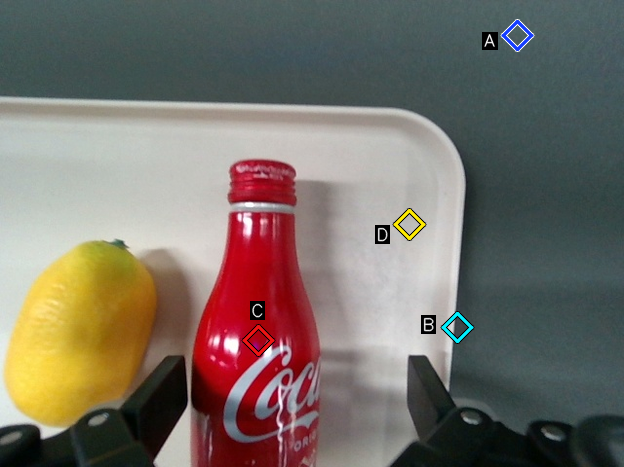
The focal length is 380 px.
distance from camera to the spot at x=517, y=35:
18.4 cm
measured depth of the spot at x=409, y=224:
18.4 cm
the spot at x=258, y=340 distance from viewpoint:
13.3 cm
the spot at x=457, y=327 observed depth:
17.9 cm
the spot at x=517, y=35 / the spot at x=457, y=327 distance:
14.7 cm
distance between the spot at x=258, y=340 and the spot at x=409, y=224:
9.4 cm
